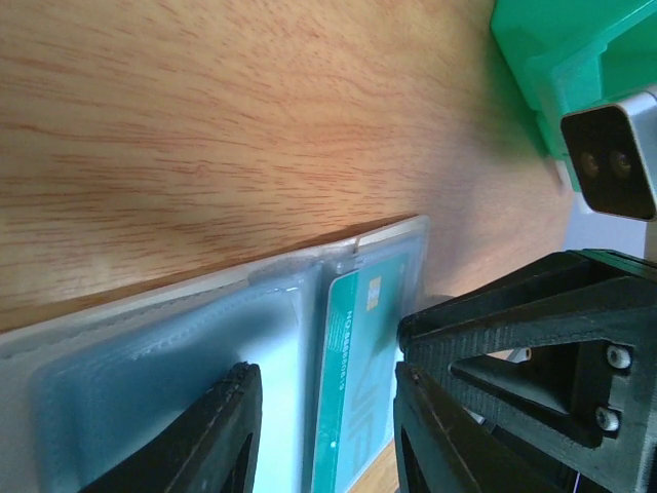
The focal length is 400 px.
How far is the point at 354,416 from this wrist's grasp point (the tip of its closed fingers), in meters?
0.055

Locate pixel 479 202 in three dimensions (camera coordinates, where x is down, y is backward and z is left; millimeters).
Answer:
(-23, -229, -88)

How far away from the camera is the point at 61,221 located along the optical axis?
64 mm

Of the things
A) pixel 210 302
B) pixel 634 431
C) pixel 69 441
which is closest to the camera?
pixel 69 441

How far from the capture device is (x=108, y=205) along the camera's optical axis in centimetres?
6.9

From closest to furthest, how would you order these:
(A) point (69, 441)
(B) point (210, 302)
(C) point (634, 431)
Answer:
(A) point (69, 441)
(B) point (210, 302)
(C) point (634, 431)

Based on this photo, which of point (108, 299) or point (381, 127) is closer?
point (108, 299)

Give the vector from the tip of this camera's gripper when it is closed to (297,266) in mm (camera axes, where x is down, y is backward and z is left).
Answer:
(-28, -14, 8)

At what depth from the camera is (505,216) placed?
0.282 meters

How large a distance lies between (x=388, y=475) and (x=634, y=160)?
0.184 metres

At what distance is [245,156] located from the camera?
0.295ft

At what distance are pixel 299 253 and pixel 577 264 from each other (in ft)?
0.372

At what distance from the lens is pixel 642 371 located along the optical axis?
11.7 centimetres

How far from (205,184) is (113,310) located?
0.099ft

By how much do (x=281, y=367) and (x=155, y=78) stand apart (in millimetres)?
76

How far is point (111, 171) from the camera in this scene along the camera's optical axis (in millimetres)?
68

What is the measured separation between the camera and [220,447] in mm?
61

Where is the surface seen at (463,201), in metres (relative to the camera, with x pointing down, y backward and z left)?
(-0.021, -0.207, -0.071)

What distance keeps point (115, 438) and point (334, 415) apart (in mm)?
74

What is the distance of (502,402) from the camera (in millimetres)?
134

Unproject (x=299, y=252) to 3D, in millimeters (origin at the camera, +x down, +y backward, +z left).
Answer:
(2, -112, 7)

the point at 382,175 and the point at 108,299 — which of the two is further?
the point at 382,175

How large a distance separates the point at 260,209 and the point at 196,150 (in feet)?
0.073

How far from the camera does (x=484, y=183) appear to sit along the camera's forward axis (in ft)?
0.747

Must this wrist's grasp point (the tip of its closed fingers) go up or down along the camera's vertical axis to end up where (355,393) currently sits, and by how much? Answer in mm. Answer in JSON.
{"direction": "down", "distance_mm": 18}

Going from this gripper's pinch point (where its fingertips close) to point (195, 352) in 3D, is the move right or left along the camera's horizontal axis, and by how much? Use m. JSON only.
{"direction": "left", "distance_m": 0.028}

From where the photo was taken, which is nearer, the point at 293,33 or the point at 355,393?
the point at 293,33
